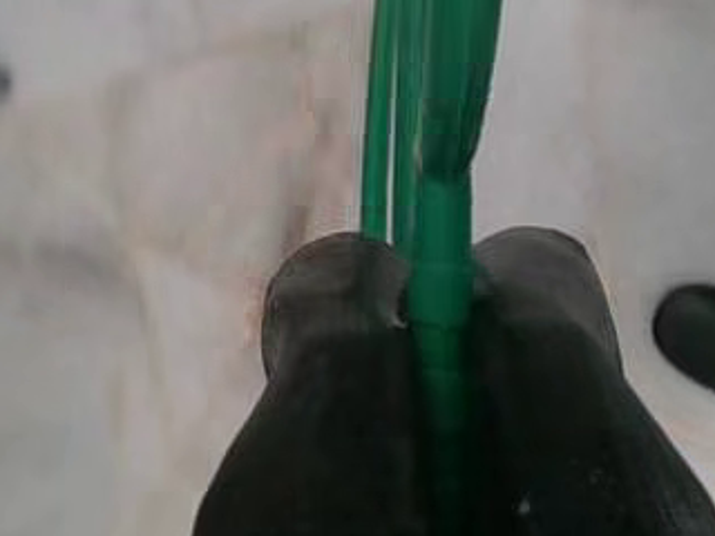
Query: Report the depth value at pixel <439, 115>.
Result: 7.8 cm
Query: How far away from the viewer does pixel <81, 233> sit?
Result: 76.9 cm
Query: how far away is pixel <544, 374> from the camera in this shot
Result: 7.0 cm
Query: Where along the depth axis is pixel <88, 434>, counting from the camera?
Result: 77.6 cm
